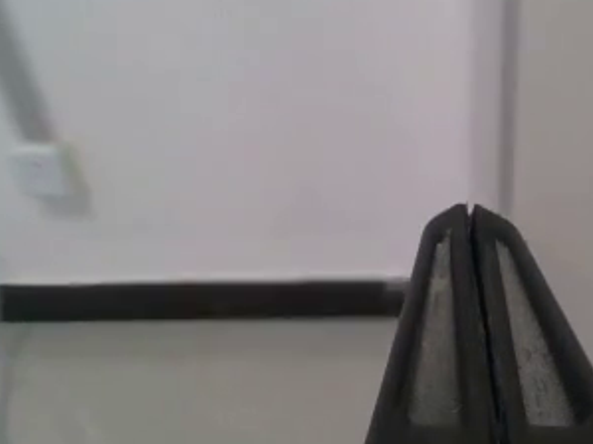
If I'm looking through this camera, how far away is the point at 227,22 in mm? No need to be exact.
758 mm
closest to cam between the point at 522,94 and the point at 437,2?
the point at 522,94
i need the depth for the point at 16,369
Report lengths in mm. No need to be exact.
946 mm
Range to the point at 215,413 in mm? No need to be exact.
826 mm
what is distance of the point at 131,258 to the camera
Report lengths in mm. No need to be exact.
939 mm
